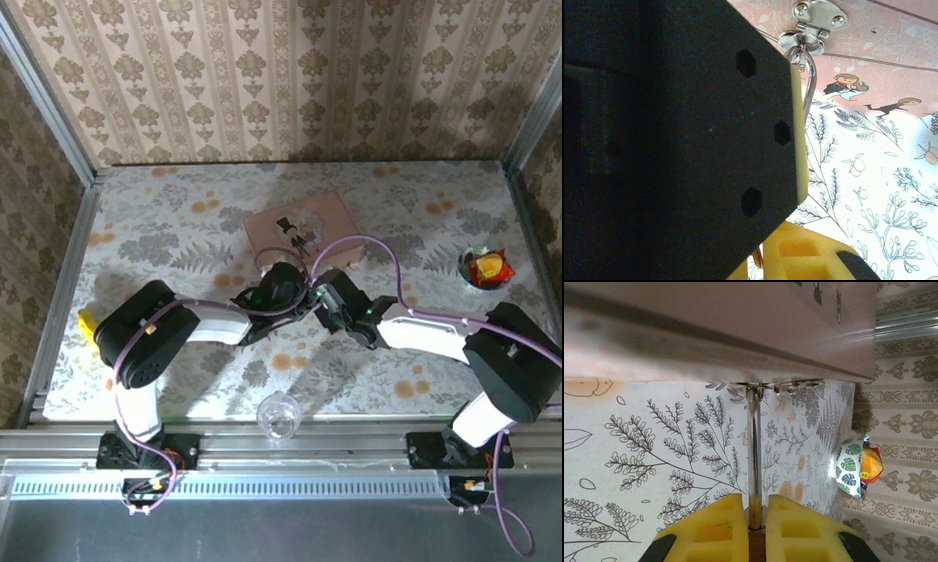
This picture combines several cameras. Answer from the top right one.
Question: Along the direction of approach, how far does the shackle located at x=812, y=75 lie ahead of the tips?
Answer: 57 millimeters

Question: The shackle located at x=812, y=75, left of the hand or right of it?
Answer: right

Question: does the tool need to go right to center on the metal hasp located at x=812, y=18
Reply YES or NO.
Answer: YES

Question: up or down in the cam view to aim at the shackle located at x=812, y=75
Answer: up

Question: How far past the fingertips, in the pointing direction, is the metal hasp located at x=812, y=18?
Answer: 55 millimeters

Question: Teleop question: on the wrist feed, do I drive up or down to aim at the metal hasp located at x=812, y=18?
Answer: up

